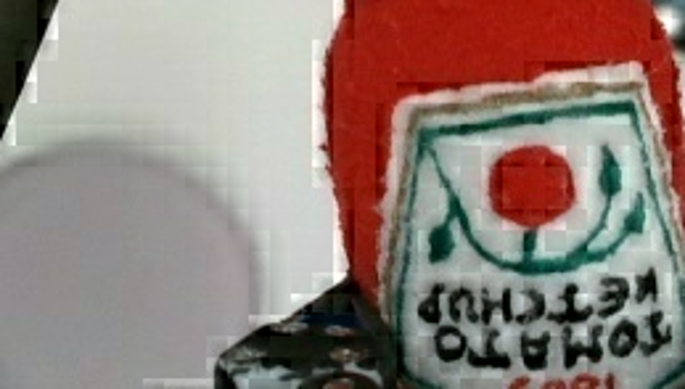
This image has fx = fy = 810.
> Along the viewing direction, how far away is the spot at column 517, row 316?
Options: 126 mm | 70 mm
126 mm
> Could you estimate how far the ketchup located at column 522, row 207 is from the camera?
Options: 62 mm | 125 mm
125 mm
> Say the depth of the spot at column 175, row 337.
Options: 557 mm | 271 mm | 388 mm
557 mm
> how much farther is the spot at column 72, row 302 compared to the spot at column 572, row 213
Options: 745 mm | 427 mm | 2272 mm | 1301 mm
427 mm
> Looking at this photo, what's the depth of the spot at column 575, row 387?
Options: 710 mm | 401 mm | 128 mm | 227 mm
128 mm
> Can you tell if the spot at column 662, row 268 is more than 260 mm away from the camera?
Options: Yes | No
No
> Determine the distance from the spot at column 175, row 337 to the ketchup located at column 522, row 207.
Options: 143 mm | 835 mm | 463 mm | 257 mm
463 mm
